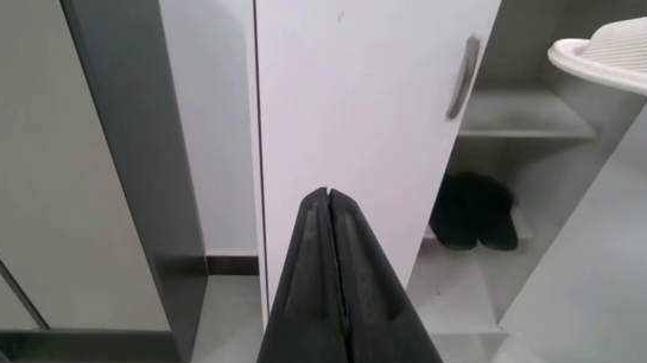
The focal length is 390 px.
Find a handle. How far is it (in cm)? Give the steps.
Pixel: (473, 42)
Edge pixels: (453, 119), (476, 35)
Apparent span = sqrt((476 - 453)^2 + (119 - 35)^2) = 87 px
Physical span: about 10.2 cm
Depth = focal length * physical span / apparent span = 390 * 10.2 / 87 = 45.7 cm
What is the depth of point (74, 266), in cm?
71.9
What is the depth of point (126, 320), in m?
0.836
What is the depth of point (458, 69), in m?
0.476
